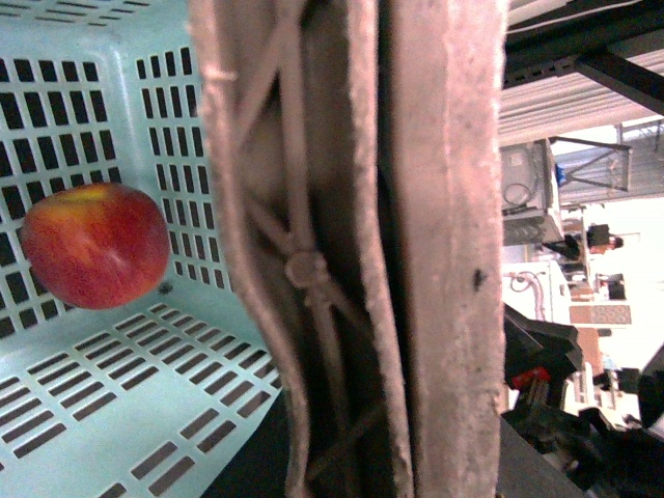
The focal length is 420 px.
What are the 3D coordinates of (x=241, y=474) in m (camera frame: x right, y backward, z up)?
(-0.013, -0.058, -0.031)

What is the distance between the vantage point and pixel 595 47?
611 millimetres

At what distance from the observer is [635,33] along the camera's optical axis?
1.915ft

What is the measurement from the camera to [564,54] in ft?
2.075

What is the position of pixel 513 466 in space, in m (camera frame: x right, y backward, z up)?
(0.027, -0.060, -0.031)

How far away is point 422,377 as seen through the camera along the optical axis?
0.061 meters

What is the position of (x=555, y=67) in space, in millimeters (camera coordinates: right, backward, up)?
(360, -660, 299)

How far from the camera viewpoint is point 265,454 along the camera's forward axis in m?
0.061

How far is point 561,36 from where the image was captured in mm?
635

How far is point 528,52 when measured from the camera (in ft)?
2.172

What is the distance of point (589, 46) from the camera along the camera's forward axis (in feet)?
2.008

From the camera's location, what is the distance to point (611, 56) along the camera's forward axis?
0.602 meters
